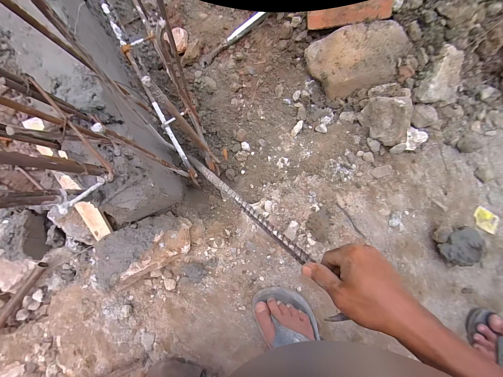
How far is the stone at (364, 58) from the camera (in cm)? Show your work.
Edges: (308, 73), (409, 40)
True span ≈ 26.4 cm
Span in pixels = √((409 − 308)² + (73 − 40)²) = 106 px
Focal length ≈ 230 px
Depth = focal length × true span / span in pixels = 230 × 26.4 / 106 = 57.3 cm
